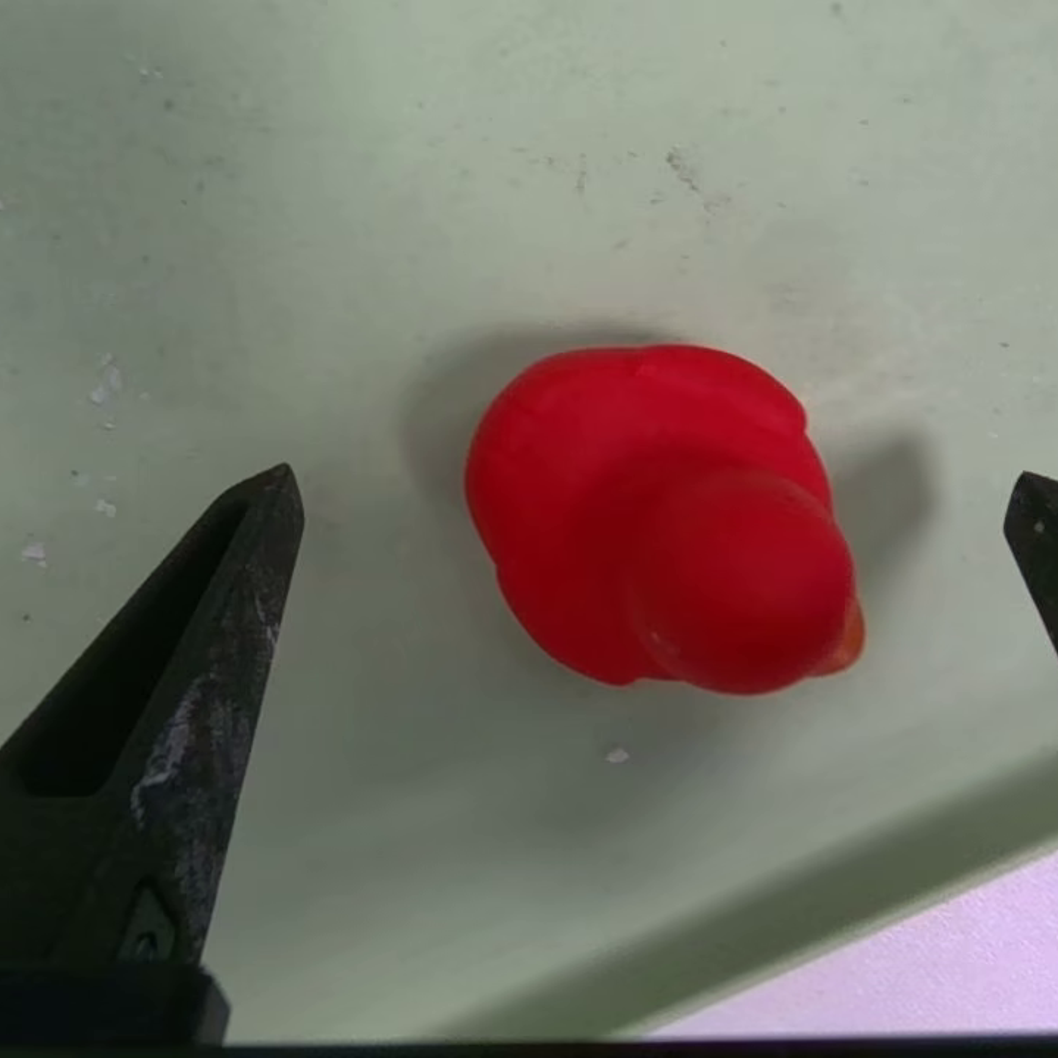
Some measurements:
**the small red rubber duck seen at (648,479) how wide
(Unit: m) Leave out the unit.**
0.044

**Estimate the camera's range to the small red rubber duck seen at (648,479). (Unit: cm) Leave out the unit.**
11.5

